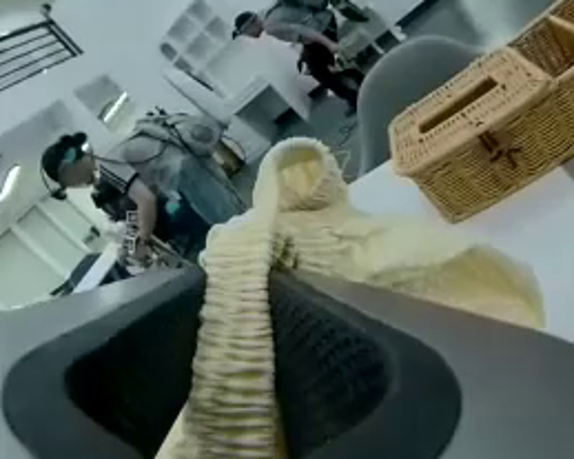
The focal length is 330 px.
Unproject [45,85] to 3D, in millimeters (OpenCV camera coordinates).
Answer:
(-3031, -1600, 3248)

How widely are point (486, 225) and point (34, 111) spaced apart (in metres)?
4.389

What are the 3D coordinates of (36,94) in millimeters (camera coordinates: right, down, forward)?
(-3043, -1432, 3143)

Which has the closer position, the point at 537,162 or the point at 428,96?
the point at 537,162

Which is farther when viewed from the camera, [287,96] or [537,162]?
[287,96]

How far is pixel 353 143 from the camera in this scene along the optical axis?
2.334m

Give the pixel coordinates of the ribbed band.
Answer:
[231,435]

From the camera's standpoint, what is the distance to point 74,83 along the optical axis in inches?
141.52

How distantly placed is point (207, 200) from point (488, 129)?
4.366 feet

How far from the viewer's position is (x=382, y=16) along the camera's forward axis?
2857 mm

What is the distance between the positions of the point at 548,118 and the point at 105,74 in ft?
16.109

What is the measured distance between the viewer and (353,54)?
3010 mm

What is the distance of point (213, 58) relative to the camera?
3.466 metres

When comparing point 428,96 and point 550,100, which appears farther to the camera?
point 428,96

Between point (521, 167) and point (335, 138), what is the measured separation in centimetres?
234.9

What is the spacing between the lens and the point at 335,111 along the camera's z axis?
2916 millimetres

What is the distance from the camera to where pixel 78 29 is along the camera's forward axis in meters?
3.452

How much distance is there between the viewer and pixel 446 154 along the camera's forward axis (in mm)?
329
